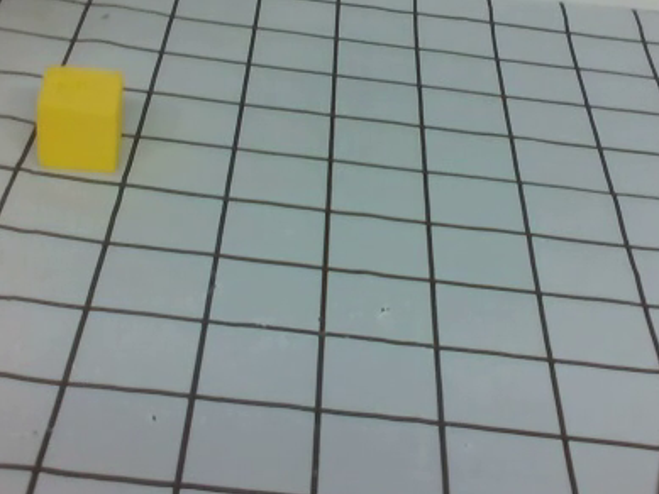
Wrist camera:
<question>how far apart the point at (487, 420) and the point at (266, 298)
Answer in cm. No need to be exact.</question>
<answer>Around 11 cm</answer>
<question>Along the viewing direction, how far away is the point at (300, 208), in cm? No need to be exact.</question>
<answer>Around 50 cm</answer>
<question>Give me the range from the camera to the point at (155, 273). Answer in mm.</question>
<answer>Around 449 mm</answer>
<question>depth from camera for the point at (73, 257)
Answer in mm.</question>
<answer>Around 450 mm</answer>
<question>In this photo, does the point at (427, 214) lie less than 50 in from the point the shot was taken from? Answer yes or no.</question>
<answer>Yes</answer>
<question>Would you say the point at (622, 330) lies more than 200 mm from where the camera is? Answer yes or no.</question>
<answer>Yes</answer>
